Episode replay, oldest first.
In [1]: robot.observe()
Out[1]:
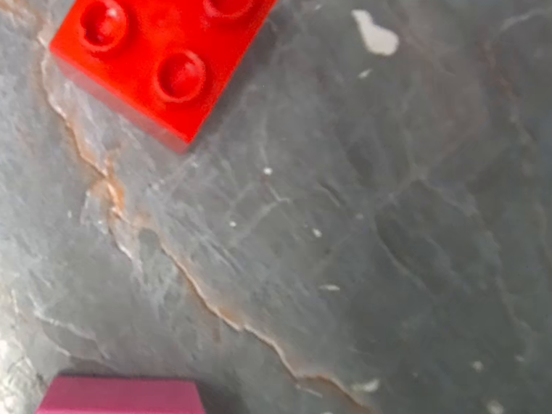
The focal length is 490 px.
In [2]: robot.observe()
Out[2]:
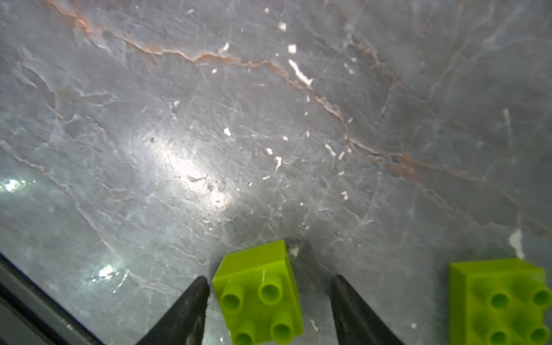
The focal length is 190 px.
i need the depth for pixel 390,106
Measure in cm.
8.6 cm

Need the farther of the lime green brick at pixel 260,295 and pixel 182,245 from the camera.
Pixel 182,245

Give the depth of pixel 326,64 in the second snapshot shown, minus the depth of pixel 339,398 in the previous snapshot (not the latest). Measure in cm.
-3.0 cm

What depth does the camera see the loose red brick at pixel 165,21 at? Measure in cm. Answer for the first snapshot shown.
8.7 cm

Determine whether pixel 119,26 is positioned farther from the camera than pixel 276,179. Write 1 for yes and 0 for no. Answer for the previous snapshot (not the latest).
0

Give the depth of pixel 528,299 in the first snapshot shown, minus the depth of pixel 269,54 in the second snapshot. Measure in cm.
4.0 cm

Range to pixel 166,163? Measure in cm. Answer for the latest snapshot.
9.5 cm

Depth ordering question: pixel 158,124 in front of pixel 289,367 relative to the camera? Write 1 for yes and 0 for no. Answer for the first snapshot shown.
1

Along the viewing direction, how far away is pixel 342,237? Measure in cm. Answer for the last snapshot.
9.4 cm

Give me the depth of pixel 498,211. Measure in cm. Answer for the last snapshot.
8.8 cm

